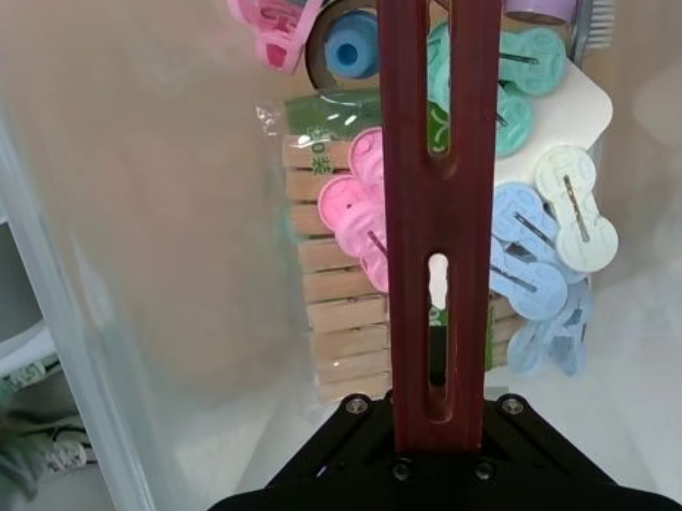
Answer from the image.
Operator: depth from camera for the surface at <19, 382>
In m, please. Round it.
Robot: It's roughly 1.17m from the lens.
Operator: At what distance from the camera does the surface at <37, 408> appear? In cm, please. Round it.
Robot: The depth is 121cm.
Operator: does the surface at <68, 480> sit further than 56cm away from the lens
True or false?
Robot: true
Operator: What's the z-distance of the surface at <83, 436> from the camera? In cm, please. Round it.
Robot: The camera is 116cm from the surface at <83, 436>.
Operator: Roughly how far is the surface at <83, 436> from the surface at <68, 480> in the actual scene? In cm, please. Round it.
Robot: Approximately 17cm.
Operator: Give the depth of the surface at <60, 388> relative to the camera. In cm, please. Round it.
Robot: Around 120cm.
